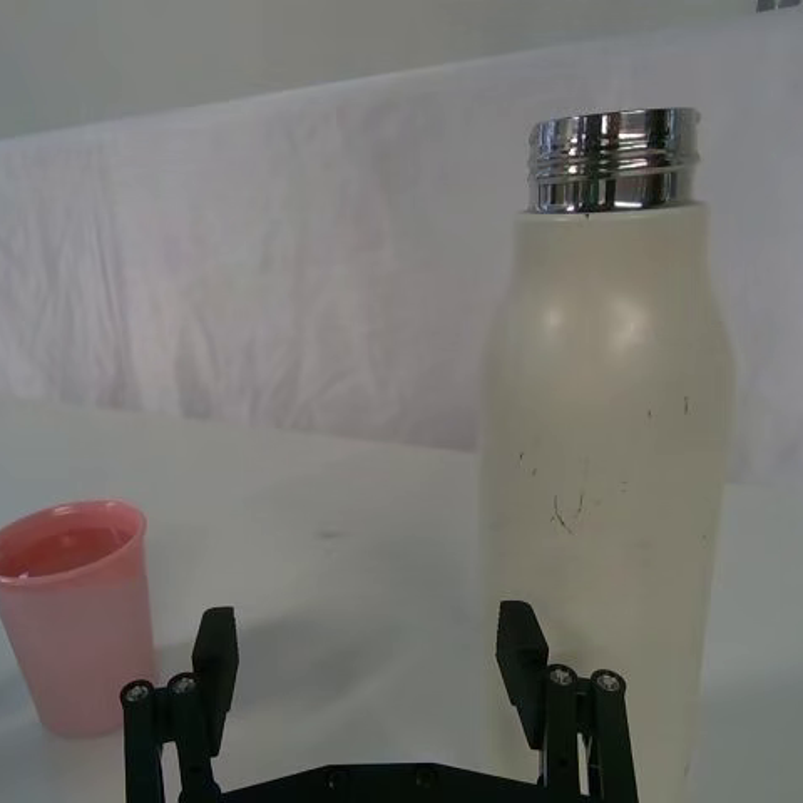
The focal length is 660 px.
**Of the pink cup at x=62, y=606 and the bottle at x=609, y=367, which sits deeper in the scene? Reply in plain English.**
Depth comparison of the pink cup at x=62, y=606 and the bottle at x=609, y=367: the farther is the pink cup.

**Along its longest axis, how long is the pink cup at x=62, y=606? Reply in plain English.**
Measured along its longest side, the pink cup at x=62, y=606 is about 10.0 cm.

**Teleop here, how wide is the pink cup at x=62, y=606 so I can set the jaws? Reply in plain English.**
The width of the pink cup at x=62, y=606 is 5.7 cm.

